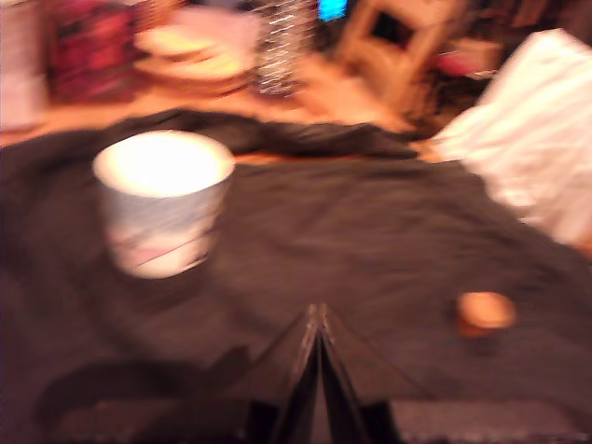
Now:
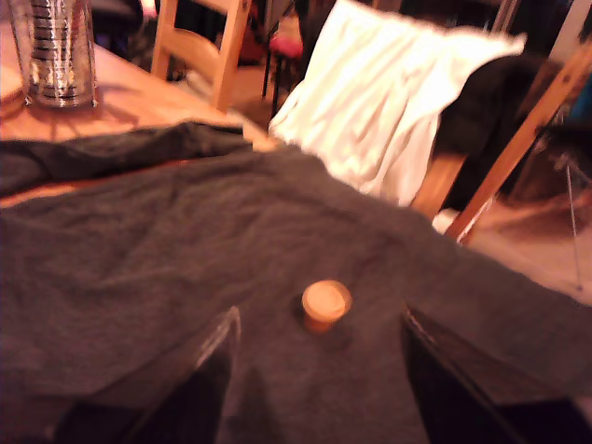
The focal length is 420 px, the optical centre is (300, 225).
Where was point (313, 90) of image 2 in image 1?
[490, 115]
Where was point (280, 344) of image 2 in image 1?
[431, 335]
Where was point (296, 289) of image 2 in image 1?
[450, 293]
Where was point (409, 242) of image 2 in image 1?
[571, 283]
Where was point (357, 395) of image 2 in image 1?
[498, 400]
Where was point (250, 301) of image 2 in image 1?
[408, 291]
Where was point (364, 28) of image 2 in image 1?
[563, 63]
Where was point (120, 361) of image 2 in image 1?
[303, 305]
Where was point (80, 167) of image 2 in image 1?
[282, 146]
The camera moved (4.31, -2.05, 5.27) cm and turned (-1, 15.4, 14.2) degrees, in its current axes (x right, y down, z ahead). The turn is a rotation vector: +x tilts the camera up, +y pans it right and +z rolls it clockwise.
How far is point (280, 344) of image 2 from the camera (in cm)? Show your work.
Same point in image 1: (431, 335)
Lens distortion: small
Corrected for the turn = (431, 335) rotated by (1, -15.4, -14.2) degrees = (335, 302)
Shift in x = 335 - 280 = 55 px
Pixels from centre = 335 - 300 = 35 px
Depth = (focal length * move right - pixels from centre * move ahead) / shift = (420 * 4.31 - 35 * 5.27) / 55 = (1810.2 - 184.45) / 55 = 1625.75 / 55 = 29.6 cm
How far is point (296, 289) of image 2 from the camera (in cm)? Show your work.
Same point in image 1: (450, 293)
Lens distortion: small
Corrected for the turn = (450, 293) rotated by (1, -15.4, -14.2) degrees = (342, 259)
Shift in x = 342 - 296 = 46 px
Pixels from centre = 342 - 300 = 42 px
Depth = (focal length * move right - pixels from centre * move ahead) / shift = (420 * 4.31 - 42 * 5.27) / 46 = (1810.2 - 221.34) / 46 = 1588.86 / 46 = 34.5 cm
